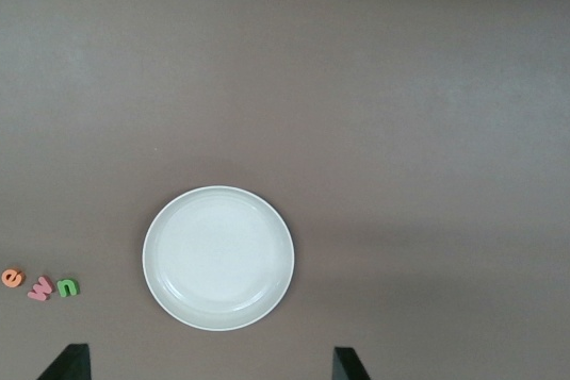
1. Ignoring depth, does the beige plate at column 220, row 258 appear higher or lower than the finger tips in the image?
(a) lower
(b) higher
b
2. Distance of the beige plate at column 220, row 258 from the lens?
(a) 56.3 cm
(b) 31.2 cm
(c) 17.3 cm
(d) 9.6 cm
a
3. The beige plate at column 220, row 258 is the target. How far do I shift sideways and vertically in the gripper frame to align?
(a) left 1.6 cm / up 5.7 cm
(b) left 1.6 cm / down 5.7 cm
b
